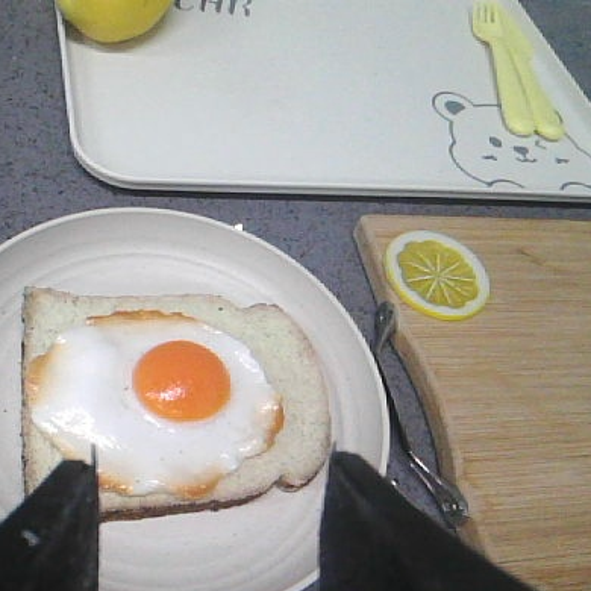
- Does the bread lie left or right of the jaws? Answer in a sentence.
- Horizontally, the bread is offset from the gripper to the right.
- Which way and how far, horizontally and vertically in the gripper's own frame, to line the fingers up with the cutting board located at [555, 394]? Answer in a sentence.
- Move the gripper 17.6 cm to the right and 8.7 cm down.
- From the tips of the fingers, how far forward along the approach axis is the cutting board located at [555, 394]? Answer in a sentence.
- Ignoring sideways offset, the cutting board located at [555, 394] is ahead of the fingertips along the tool axis by 23.8 cm.
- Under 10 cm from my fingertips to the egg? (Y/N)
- N
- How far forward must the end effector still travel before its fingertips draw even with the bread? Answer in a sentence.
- Counting only the direction the gripper points, the bread is ahead of the jaw tips by 17.8 cm.
